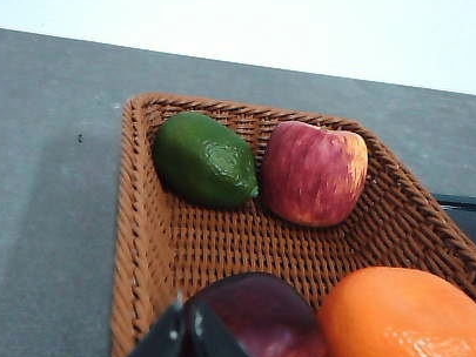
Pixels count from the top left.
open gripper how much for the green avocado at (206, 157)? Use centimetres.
5.8 cm
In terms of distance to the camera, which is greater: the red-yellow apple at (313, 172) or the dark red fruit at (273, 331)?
The red-yellow apple
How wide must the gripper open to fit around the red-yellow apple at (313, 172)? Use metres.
0.067 m
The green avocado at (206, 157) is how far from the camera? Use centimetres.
35.3 cm
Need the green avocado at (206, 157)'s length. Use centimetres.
8.2 cm
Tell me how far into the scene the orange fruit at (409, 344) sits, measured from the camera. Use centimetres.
21.6 cm
